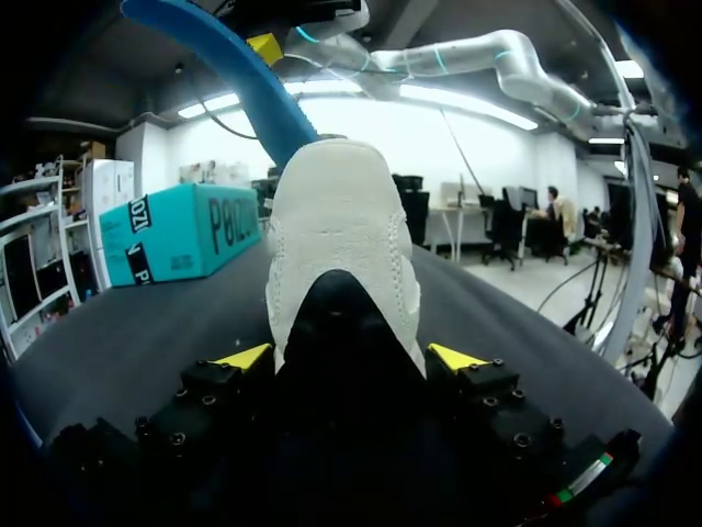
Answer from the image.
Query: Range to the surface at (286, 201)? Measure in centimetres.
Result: Close to 9.8 cm.
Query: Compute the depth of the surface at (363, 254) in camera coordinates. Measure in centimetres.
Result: It's 9.3 cm away.
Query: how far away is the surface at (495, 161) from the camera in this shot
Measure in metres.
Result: I'd say 3.169 m.
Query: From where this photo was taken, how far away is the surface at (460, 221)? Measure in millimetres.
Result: Roughly 2879 mm from the viewpoint.
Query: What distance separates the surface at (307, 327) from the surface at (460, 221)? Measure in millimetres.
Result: Roughly 3243 mm in a straight line.
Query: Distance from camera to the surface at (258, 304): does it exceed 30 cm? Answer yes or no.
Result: No.
